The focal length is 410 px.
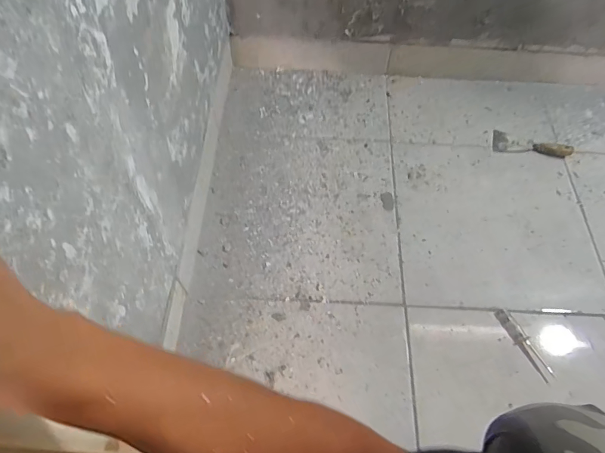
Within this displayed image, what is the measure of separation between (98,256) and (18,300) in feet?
0.696

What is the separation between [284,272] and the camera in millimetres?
787

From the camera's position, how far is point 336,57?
1024 mm

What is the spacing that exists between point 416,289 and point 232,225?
1.264 ft

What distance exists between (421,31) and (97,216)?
0.857 meters

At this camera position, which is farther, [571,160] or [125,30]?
[571,160]

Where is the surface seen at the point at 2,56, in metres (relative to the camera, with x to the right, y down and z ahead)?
(-0.200, -0.114, 0.273)

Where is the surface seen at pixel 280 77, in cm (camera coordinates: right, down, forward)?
(-5.6, -38.5, 105.1)

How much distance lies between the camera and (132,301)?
20.36 inches

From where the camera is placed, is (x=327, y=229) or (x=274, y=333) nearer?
(x=274, y=333)

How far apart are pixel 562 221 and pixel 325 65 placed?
2.155 ft

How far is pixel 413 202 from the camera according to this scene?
0.867 metres

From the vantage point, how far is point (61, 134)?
34.7cm

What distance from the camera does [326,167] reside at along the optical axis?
2.997ft

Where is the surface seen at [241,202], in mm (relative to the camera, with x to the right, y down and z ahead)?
(-128, -50, 861)

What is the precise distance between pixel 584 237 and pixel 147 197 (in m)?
0.836

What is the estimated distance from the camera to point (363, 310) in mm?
749

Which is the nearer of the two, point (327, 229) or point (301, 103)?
point (327, 229)

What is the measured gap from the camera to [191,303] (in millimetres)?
755

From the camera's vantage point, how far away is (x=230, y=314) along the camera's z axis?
743mm

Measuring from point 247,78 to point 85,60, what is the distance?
27.88 inches

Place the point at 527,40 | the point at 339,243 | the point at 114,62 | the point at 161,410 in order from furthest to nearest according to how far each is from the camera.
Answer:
the point at 527,40, the point at 339,243, the point at 114,62, the point at 161,410

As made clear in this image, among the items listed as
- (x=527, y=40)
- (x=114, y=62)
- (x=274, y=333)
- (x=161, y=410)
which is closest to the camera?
(x=161, y=410)
